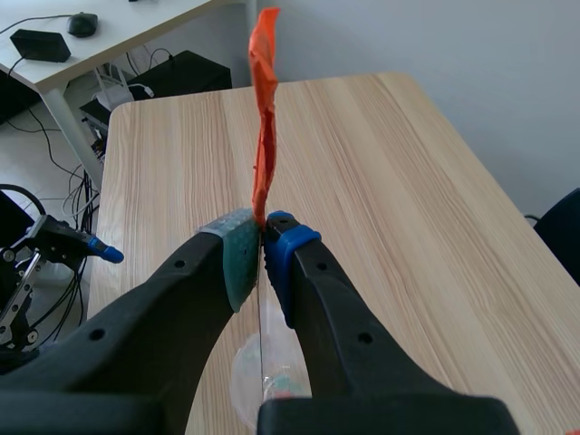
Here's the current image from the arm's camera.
Q1. For this image, determine the depth of the point at x=507, y=280. Write numbers in words.
A1. four hundred fifty-one millimetres

Q2. Work out how far the point at x=453, y=289 is from the camera's viewpoint. Write numbers in words.
A2. four hundred forty-three millimetres

Q3. What distance separates the point at x=334, y=95 from the camera? Write numbers in words.
A3. six hundred ninety-two millimetres

Q4. Need the closer of the point at x=394, y=350 and the point at x=506, y=188 to the camera.
A4. the point at x=394, y=350

Q5. Which would the camera see as farther away: the point at x=544, y=173 or the point at x=536, y=335?
A5. the point at x=544, y=173

Q6. Q: distance between the point at x=334, y=95 and the point at x=536, y=335? Write numbers in words.
A6. five hundred thirteen millimetres

Q7. need distance the point at x=507, y=280 to the point at x=453, y=289
Write numbers in words.
A7. seventy-five millimetres

